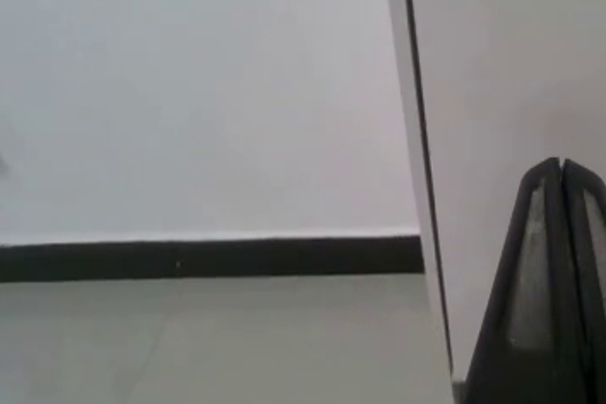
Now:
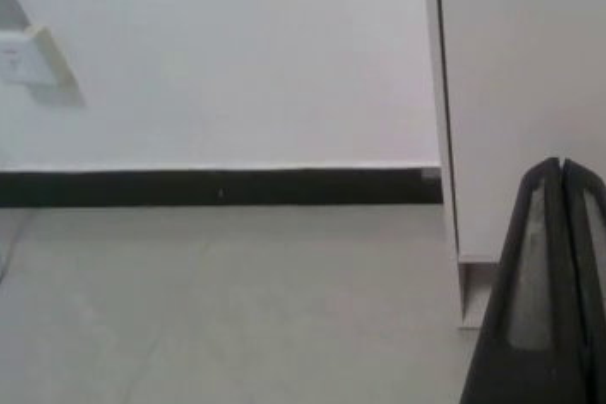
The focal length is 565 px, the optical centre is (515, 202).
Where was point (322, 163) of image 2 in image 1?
[295, 233]
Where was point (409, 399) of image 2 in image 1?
out of view
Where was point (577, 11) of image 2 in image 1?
out of view
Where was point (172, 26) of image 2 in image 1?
[108, 85]
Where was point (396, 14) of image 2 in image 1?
[376, 70]
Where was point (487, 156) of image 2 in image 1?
[484, 276]
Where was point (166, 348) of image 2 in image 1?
out of view
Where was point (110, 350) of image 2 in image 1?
out of view
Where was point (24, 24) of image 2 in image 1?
out of view
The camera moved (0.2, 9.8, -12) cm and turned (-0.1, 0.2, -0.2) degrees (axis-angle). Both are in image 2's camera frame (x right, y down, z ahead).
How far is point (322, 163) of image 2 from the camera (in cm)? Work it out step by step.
Match in image 1: (295, 233)
Lens distortion: small
Corrected for the turn = (295, 233) rotated by (0.1, -0.2, 0.2) degrees = (293, 231)
Parallax in y = 231 - 163 = 68 px
Pixels from centre = 231 - 202 = 29 px
Depth = (focal length * move down - pixels from centre * move ahead) / parallax = (565 * 9.8 - 29 * (-12)) / 68 = (5537 - (-348)) / 68 = 5885 / 68 = 86.5 cm
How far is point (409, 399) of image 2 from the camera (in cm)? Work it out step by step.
Match in image 1: out of view, so can't triangulate
Estimated depth: about 66.8 cm
